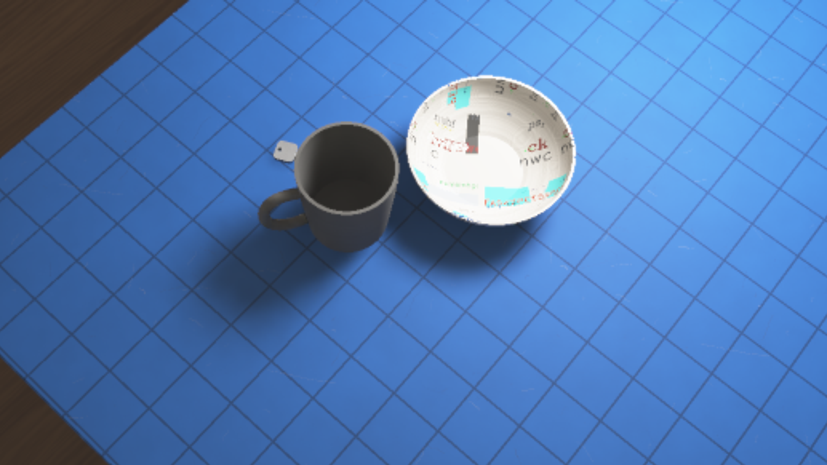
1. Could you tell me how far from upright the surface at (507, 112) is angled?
47 deg.
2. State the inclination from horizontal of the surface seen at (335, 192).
1 deg.
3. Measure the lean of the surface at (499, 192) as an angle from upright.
89 deg.
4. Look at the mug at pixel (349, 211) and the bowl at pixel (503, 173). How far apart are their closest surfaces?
19 millimetres.
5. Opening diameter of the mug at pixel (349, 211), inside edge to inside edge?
80 millimetres.
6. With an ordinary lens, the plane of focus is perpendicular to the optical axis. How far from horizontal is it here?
24 deg.
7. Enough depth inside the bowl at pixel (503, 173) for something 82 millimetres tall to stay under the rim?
No.
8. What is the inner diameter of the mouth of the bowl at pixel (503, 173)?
146 millimetres.
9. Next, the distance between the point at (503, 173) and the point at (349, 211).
185 millimetres.
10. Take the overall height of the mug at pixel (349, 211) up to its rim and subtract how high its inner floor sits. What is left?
87 millimetres.
